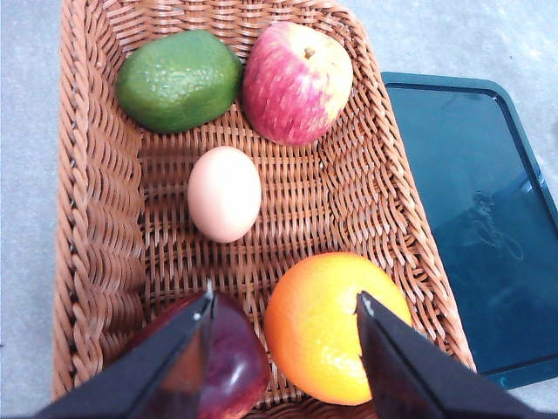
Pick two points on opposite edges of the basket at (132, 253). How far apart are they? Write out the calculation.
Real size: about 19.6 cm
Endpoints: (58, 199), (409, 173)
Size in the image = sqrt((409 - 58)^2 + (199 - 173)^2) = 352 px
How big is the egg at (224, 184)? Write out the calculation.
Real size: about 5.6 cm
Endpoints: (224, 147), (224, 242)
Size in the image = 242 - 147 = 95 px
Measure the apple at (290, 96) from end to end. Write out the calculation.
Real size: about 7.6 cm
Endpoints: (272, 139), (318, 31)
Size in the image = sqrt((318 - 272)^2 + (139 - 31)^2) = 117 px
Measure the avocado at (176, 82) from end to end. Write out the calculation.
Real size: about 7.9 cm
Endpoints: (119, 103), (239, 60)
Size in the image = sqrt((239 - 119)^2 + (103 - 60)^2) = 127 px
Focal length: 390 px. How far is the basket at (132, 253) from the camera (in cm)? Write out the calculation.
Distance = focal length * real size / size in the image = 390 * 19.6 / 352 = 21.7 cm
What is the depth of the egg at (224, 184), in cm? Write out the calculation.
Distance = focal length * real size / size in the image = 390 * 5.6 / 95 = 23.0 cm
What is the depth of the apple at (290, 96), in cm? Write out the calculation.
Distance = focal length * real size / size in the image = 390 * 7.6 / 117 = 25.3 cm
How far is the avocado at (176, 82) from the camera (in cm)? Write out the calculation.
Distance = focal length * real size / size in the image = 390 * 7.9 / 127 = 24.3 cm
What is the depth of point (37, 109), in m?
0.262
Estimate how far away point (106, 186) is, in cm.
20.7
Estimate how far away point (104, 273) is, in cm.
18.9
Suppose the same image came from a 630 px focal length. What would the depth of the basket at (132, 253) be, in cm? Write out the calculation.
Distance = focal length * real size / size in the image = 630 * 19.6 / 352 = 35.1 cm
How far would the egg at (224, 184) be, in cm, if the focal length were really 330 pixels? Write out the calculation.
Distance = focal length * real size / size in the image = 330 * 5.6 / 95 = 19.5 cm
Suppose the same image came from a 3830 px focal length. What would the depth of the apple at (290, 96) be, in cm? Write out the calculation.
Distance = focal length * real size / size in the image = 3830 * 7.6 / 117 = 248.8 cm
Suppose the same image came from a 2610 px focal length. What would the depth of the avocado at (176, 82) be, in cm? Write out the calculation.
Distance = focal length * real size / size in the image = 2610 * 7.9 / 127 = 162.4 cm
